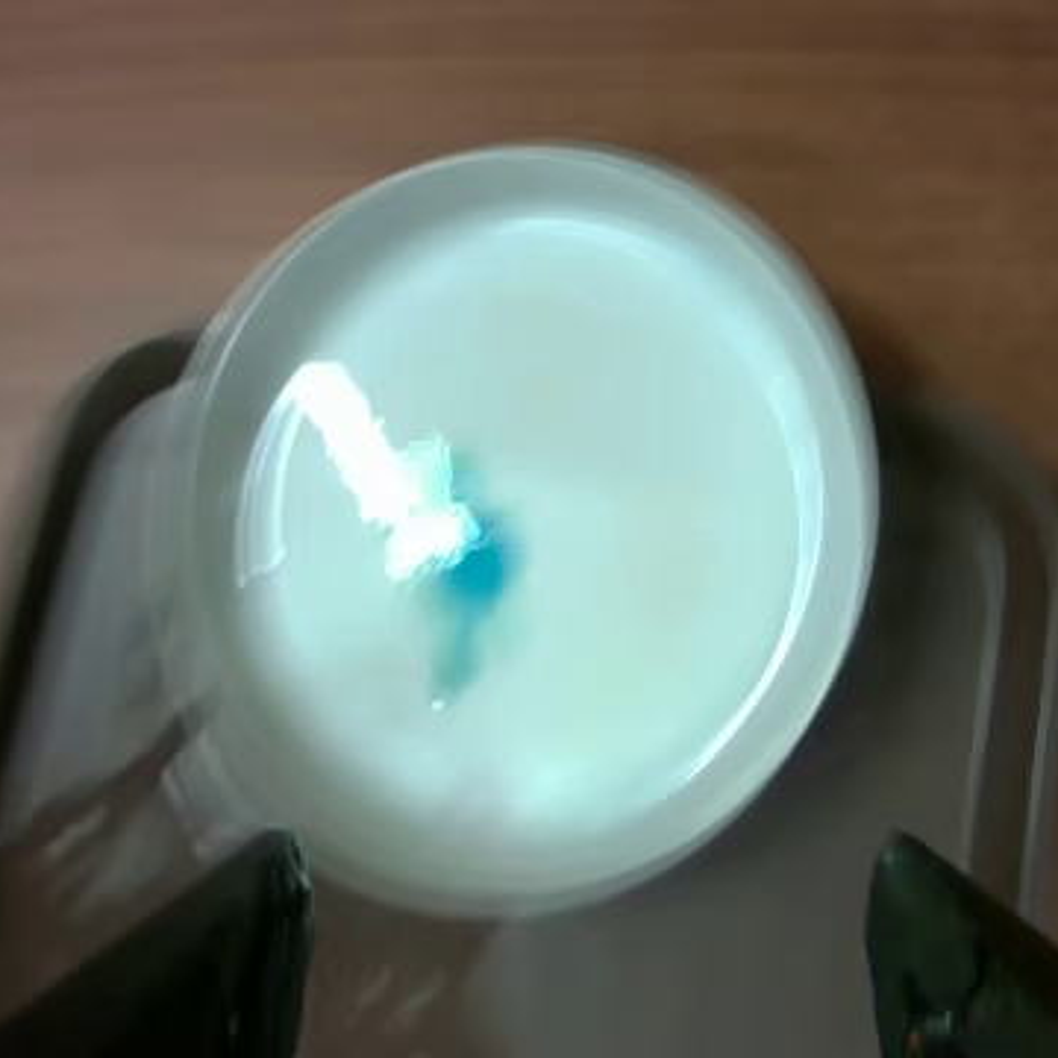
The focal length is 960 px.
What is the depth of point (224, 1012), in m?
0.074
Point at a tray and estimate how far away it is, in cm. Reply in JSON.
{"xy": [703, 968], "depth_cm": 22.9}
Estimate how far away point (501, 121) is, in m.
0.297
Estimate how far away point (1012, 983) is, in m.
0.064
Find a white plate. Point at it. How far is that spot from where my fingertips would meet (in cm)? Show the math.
Where the fingertips would meet: pixel (585, 876), depth ≈ 9.5 cm
White plate: pixel (533, 307), depth ≈ 26.2 cm
Forward = object depth - fingertip depth = 26.2 - 9.5 = 16.7 cm
Right of the fingertips ≈ -1.5 cm
Down from the fingertips ≈ -9.5 cm
Distance = sqrt(forward^2 + right^2 + down^2) = sqrt(16.7^2 + (-1.5)^2 + (-9.5)^2) = 19.3 cm
